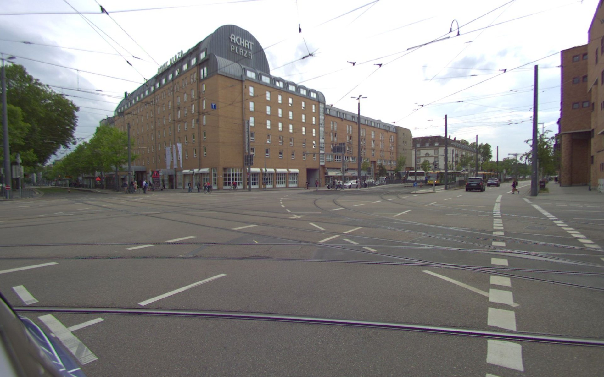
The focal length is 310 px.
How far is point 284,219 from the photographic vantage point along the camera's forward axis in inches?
545

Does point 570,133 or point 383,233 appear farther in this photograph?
point 570,133

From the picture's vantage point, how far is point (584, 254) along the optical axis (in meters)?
6.36

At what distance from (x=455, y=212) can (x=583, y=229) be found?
5.99 m

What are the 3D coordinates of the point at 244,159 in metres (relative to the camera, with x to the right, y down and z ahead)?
(-9.14, -4.69, 54.51)

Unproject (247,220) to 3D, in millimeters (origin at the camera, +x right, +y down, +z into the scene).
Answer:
(-2166, 1394, 13587)

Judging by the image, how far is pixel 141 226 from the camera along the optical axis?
1200 cm

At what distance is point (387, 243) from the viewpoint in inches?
314

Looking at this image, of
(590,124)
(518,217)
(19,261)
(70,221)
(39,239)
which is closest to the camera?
(19,261)

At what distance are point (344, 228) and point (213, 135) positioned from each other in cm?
4774

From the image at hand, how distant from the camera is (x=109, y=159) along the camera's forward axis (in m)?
48.2

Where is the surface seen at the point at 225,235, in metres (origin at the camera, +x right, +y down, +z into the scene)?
(-2.22, 1.45, 9.66)

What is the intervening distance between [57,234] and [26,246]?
85.5 inches

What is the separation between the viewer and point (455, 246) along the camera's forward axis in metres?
7.52

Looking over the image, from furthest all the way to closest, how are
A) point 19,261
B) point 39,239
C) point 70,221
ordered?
1. point 70,221
2. point 39,239
3. point 19,261

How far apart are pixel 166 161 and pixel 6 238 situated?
64.1 meters

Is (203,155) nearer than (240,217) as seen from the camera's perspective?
No

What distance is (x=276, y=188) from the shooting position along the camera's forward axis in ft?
211

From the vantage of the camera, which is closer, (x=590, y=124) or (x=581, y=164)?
(x=590, y=124)

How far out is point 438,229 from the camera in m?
10.1

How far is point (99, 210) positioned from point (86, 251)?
1530 cm

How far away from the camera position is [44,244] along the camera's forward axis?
871cm

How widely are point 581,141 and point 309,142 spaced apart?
48771mm
